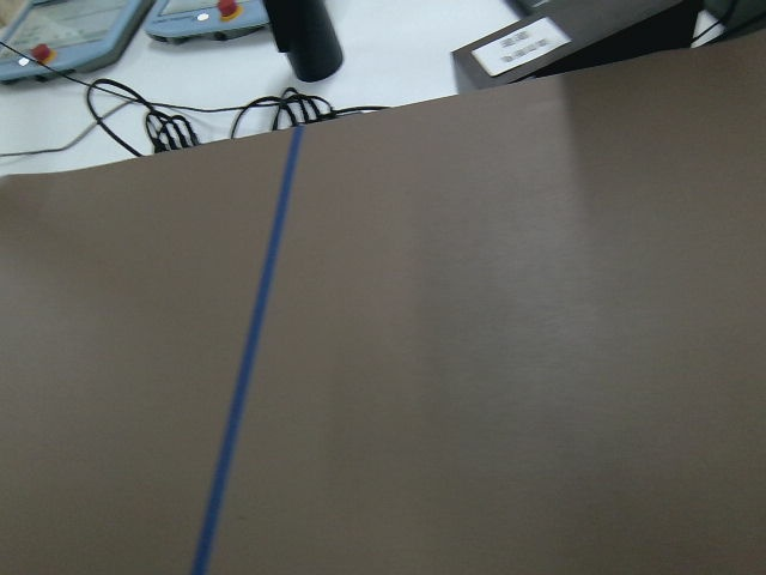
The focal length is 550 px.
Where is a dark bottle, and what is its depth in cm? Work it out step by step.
Location: (304, 36)
Edges: (277, 45), (333, 27)
Apparent span = √((333 − 277)² + (45 − 27)²) = 59 px
Physical span ≈ 7.4 cm
Depth = focal length × physical span ÷ apparent span = 550 × 7.4 ÷ 59 = 69.0 cm
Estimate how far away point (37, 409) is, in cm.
42.6
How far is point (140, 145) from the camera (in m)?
0.75
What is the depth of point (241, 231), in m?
0.47
